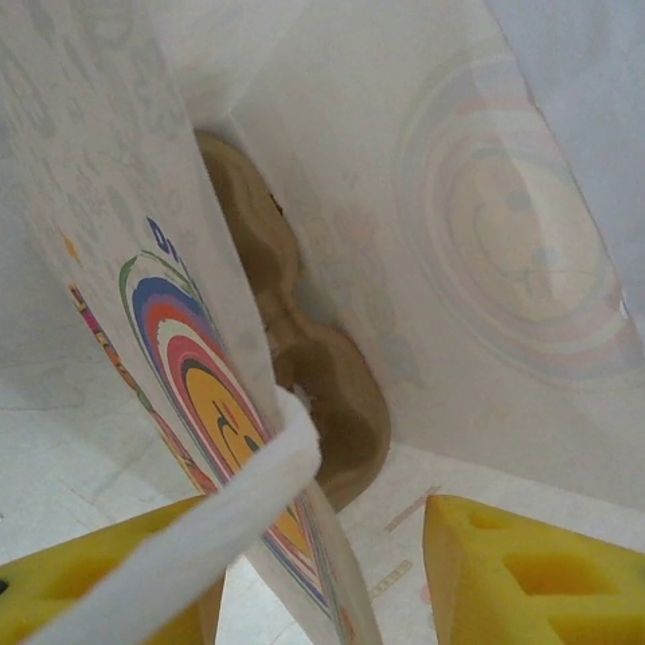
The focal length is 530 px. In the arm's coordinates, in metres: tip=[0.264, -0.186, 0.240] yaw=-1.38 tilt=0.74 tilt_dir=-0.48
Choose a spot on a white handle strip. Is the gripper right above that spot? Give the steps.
White handle strip: at (234, 518)
Going straight down, the gripper lands at: (122, 427)
Offset right in the picture ≈ -0.024 m (measured parallel to the ground, though from here the point appears right of the landing spot)
Offset up in the picture ≈ 0.009 m (measured parallel to the ground, though from here the point appears below the landing spot)
Picture right, in the arm's axes = (cos(yaw), sin(yaw)) = (cos(-1.38), sin(-1.38)) = (0.190, -0.982)
Picture up, in the arm's axes = (-sin(yaw), cos(yaw)) = (0.982, 0.190)
Move = offset right × picture right + offset up × picture up = -0.024 × (0.190, -0.982) + 0.009 × (0.982, 0.190) = (0.004, 0.025) m
Target = tip + move = (0.264, -0.186) + (0.004, 0.025) = (0.268, -0.161) m
Distance to move = √(0.004² + 0.025²) = 0.025 m
Lined up (within 0.02 m)? 0.025 ≥ 0.02, so no
